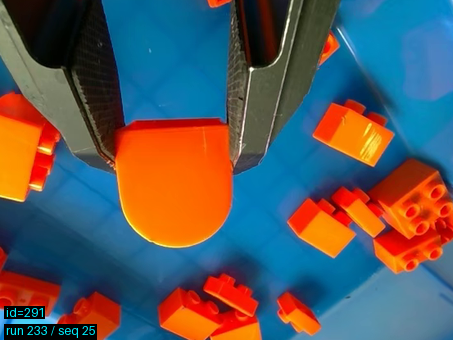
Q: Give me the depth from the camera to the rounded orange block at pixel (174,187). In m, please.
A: 0.089
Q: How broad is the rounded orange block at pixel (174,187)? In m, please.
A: 0.032
